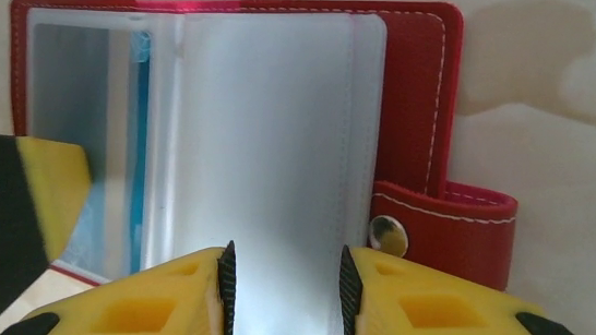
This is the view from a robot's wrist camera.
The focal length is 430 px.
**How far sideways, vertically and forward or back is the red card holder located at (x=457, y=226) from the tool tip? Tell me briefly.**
3.6 centimeters right, 1.0 centimeters up and 0.1 centimeters forward in the hand's frame.

